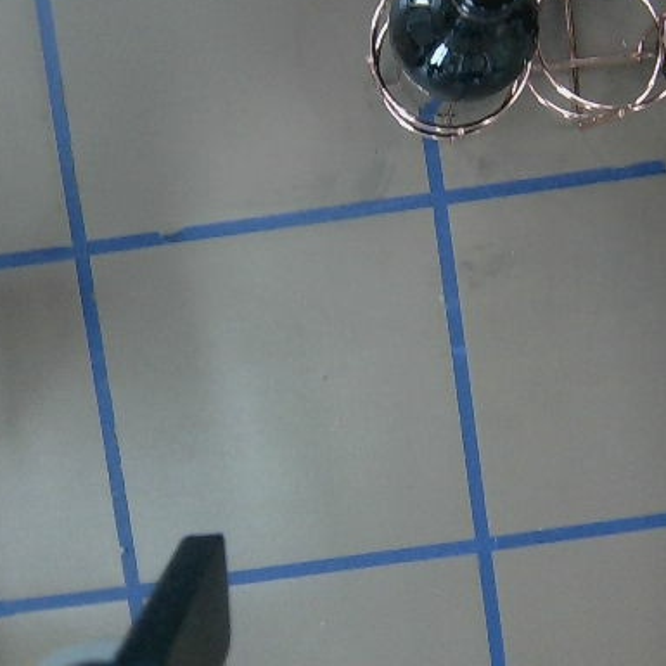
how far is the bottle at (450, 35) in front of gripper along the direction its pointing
20.4cm.
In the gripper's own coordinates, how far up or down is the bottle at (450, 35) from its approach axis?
12.9cm up.
